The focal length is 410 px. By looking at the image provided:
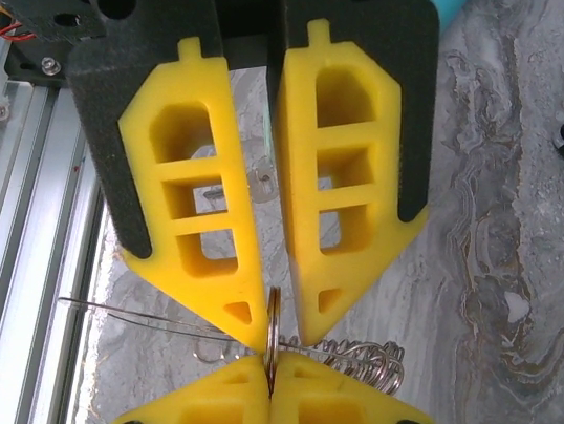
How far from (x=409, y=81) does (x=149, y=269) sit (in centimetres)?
5.9

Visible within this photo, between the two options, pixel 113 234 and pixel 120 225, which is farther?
pixel 113 234

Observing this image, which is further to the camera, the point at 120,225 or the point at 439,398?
the point at 439,398

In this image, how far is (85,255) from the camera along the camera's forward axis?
26.8 centimetres

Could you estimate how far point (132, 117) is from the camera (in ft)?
0.228

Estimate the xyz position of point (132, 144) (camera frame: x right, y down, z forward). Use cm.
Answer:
(-2.6, -1.2, 7.1)

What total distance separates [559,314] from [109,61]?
1.101ft

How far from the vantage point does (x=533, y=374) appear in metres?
0.277

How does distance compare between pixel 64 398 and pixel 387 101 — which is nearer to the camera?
pixel 387 101

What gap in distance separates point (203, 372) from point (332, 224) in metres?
0.132

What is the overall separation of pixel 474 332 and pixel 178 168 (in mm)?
273

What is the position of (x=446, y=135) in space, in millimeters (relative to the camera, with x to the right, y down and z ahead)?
(133, -62, 338)

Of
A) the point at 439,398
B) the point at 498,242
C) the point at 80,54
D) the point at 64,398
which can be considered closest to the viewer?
the point at 80,54

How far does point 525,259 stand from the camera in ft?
1.008

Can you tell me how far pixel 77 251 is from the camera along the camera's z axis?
0.268m

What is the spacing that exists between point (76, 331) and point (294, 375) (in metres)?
0.219

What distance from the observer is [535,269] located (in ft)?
1.002

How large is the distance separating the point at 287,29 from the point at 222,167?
2.6 centimetres

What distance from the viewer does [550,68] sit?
1.246 feet

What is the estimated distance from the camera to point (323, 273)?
0.275 feet

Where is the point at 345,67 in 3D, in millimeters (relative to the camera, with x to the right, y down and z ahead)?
(11, -25, 72)

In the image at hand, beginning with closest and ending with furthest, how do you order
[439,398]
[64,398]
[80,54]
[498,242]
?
[80,54] < [64,398] < [439,398] < [498,242]

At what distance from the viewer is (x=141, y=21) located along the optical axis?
0.066 meters
